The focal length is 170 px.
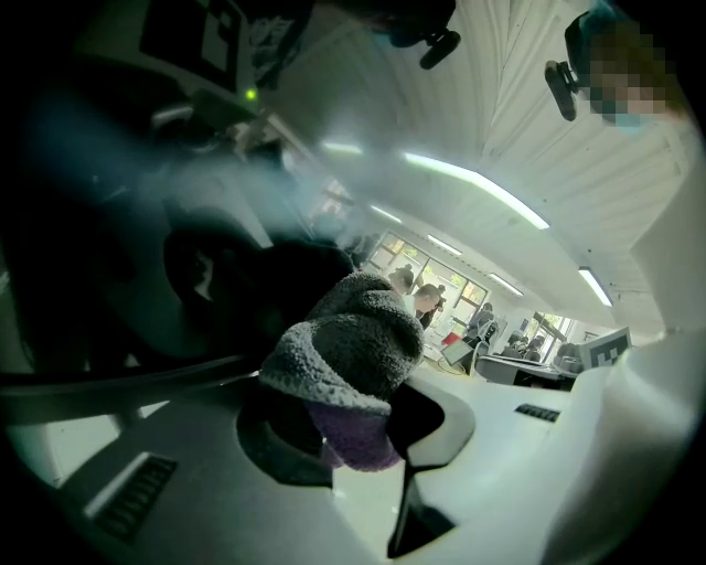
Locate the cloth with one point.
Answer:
(346,354)

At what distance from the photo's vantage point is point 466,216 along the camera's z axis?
2.944 metres

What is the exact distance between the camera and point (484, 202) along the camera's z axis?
2.308m

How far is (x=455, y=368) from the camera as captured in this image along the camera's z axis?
1109 millimetres

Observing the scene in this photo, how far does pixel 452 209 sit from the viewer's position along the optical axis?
295.8cm

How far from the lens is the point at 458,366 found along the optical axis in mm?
1119

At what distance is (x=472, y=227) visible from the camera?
3144mm
